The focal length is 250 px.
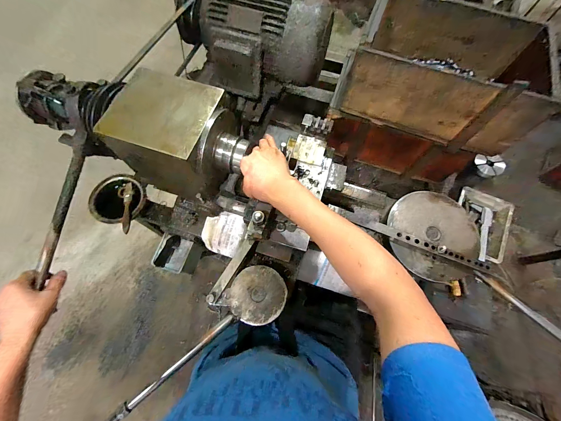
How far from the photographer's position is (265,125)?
2.669ft

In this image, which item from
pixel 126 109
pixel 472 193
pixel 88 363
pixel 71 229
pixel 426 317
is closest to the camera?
pixel 426 317

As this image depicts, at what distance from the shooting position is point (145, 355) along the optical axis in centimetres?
118.6

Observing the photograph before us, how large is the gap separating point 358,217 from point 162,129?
397mm

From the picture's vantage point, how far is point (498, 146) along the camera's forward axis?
0.524m

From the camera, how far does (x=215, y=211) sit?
0.572m

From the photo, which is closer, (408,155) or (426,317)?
(426,317)

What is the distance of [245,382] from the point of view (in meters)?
0.334

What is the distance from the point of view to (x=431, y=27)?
23.04 inches

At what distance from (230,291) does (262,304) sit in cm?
6.1

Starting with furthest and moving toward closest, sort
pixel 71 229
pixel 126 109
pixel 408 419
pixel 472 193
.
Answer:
pixel 71 229 → pixel 472 193 → pixel 126 109 → pixel 408 419

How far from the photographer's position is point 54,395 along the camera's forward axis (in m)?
1.093

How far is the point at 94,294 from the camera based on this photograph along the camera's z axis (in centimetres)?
128.8

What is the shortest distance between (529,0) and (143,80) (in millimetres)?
2491

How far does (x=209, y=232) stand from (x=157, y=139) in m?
0.296

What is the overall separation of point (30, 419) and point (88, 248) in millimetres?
730

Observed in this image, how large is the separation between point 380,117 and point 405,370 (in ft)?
1.620

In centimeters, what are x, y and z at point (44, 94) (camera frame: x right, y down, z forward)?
(-46.3, -22.7, 49.5)

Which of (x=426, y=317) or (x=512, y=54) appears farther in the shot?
(x=512, y=54)

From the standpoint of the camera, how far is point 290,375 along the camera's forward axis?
0.359m

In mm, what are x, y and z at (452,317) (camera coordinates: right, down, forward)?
(425, 264, 623)

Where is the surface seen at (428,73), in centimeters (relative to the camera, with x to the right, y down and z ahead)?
(26.8, -24.7, 45.7)

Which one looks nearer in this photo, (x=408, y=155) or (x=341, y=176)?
(x=341, y=176)
